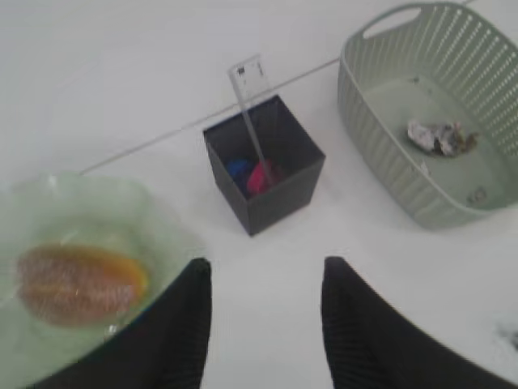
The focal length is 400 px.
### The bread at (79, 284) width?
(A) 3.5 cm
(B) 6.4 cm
(B) 6.4 cm

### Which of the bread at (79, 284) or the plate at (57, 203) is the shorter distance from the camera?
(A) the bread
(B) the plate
(A) the bread

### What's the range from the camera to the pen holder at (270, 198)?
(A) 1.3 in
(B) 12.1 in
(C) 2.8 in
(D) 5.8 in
(B) 12.1 in

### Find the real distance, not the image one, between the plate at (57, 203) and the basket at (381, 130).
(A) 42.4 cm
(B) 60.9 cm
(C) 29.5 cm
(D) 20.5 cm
(C) 29.5 cm

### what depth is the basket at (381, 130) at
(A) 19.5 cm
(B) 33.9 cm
(B) 33.9 cm

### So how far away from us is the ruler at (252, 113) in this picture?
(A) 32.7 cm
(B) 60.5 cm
(A) 32.7 cm

